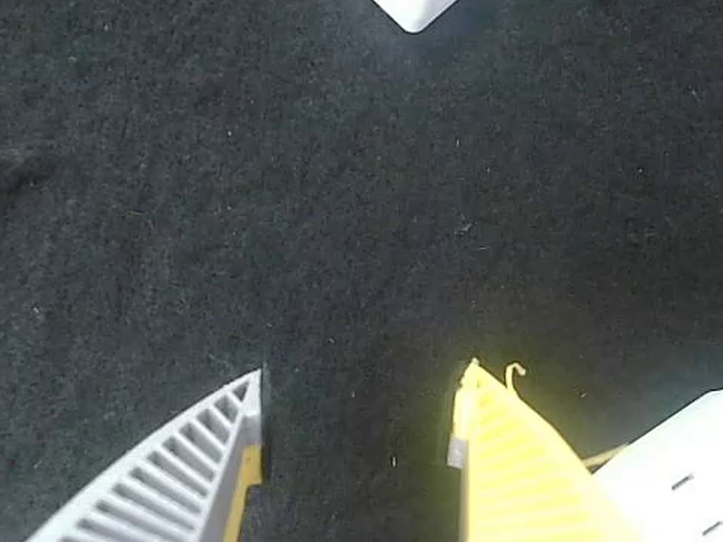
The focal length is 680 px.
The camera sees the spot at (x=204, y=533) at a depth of 8 centimeters.
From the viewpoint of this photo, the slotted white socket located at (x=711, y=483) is 15 centimeters away.
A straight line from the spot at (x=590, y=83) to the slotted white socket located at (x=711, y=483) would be 11 centimeters long.
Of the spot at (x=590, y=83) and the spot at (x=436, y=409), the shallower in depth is the spot at (x=436, y=409).
